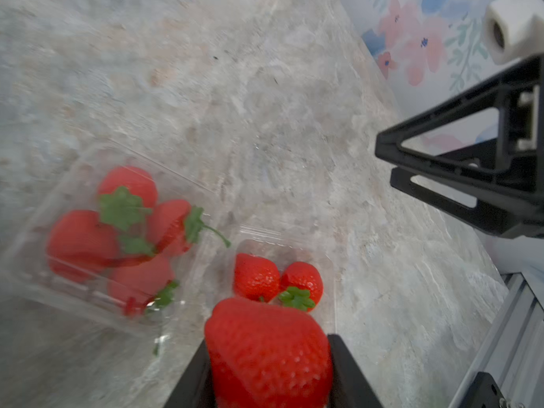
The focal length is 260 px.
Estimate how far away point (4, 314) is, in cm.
16.1
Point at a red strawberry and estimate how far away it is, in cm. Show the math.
Pixel: (268, 347)
Opposite edges: (211, 362), (331, 362)
Size in the image = 331 − 211 = 120 px
Actual size ≈ 3.4 cm
Depth = focal length × actual size / size in the image = 260 × 3.4 / 120 = 7.4 cm
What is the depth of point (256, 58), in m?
0.34
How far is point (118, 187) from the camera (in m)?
0.18
